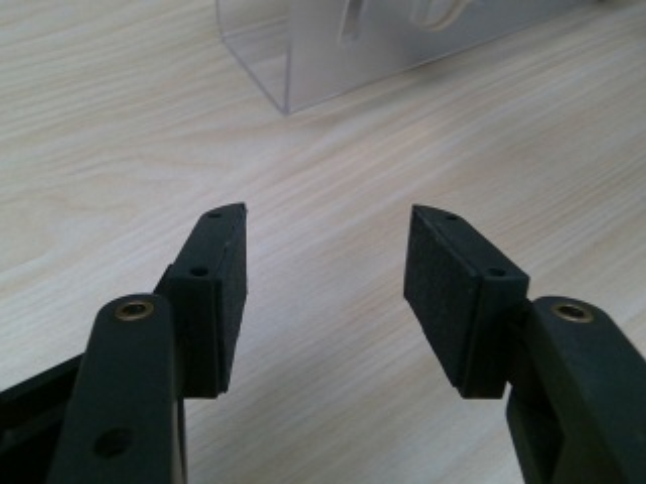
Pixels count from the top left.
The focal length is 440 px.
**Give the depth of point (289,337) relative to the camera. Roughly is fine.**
approx. 14 centimeters

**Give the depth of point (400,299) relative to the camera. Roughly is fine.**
approx. 15 centimeters

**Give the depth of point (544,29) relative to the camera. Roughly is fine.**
approx. 26 centimeters

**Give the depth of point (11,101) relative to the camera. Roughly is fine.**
approx. 18 centimeters

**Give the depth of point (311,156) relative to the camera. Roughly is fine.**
approx. 18 centimeters

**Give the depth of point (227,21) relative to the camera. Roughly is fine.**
approx. 21 centimeters

